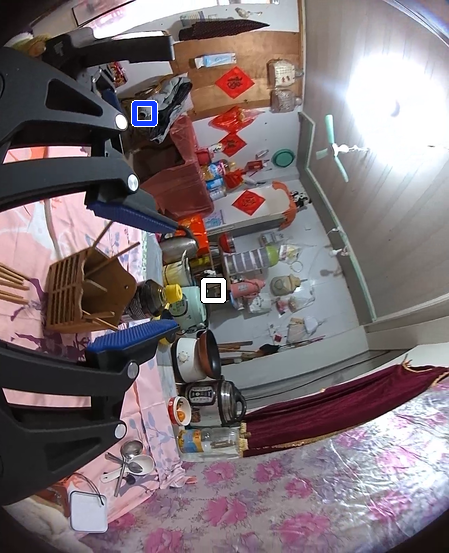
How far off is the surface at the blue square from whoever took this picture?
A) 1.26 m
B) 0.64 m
A
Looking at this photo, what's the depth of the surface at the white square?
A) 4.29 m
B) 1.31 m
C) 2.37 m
C
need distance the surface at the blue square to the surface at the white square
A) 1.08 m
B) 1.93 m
B
